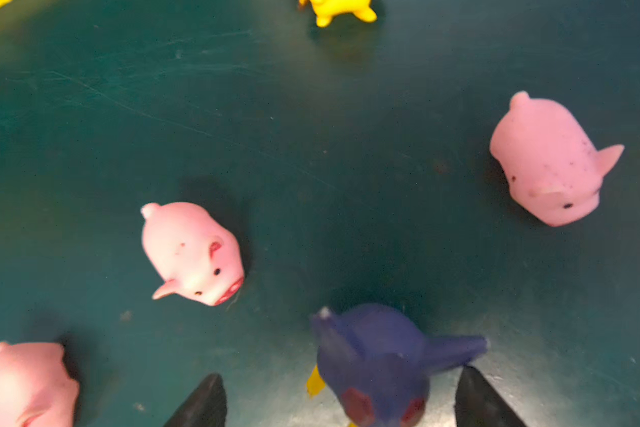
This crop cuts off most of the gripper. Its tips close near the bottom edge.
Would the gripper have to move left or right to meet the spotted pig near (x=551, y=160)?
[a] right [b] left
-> [a]
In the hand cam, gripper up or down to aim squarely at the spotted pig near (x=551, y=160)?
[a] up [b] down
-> [a]
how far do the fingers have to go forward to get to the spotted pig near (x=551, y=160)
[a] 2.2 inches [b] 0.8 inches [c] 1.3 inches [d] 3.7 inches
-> [a]
